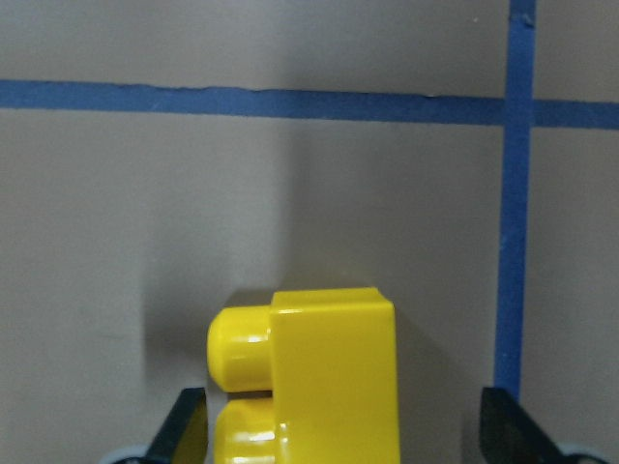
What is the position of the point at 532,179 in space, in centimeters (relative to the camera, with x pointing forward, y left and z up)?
(16.5, -8.1, 2.0)

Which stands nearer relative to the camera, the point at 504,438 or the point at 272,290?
the point at 504,438

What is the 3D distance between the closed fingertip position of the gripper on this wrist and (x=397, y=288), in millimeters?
42

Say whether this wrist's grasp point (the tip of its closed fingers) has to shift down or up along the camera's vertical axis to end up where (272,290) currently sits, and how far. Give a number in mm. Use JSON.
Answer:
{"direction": "up", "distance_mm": 37}

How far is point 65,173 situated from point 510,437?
166 millimetres

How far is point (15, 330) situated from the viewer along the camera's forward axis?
0.16 metres

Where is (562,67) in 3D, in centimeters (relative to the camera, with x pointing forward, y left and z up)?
(16.4, -9.2, 6.1)

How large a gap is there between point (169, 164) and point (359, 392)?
101 mm

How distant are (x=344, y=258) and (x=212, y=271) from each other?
48 mm

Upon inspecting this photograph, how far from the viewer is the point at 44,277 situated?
0.524 feet

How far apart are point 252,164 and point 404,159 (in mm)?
55

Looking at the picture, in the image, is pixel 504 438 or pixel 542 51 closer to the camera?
pixel 504 438

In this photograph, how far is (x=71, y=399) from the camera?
0.529ft

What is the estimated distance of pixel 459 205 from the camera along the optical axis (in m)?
0.16

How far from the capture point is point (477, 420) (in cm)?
16.7

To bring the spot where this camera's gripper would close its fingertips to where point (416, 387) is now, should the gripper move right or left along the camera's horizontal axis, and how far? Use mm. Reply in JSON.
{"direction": "right", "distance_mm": 26}

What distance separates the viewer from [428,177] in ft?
0.54

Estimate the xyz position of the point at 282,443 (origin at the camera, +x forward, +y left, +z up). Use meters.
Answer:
(0.135, 0.009, -0.063)

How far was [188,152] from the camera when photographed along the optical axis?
16.0 centimetres

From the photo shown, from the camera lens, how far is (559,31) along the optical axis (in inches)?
6.45

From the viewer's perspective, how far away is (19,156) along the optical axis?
0.16m

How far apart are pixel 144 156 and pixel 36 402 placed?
0.10 metres

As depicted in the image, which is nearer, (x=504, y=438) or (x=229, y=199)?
(x=504, y=438)

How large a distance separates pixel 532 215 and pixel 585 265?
0.03 m

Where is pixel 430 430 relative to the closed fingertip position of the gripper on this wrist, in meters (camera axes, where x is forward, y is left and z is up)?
(0.007, -0.032, -0.016)
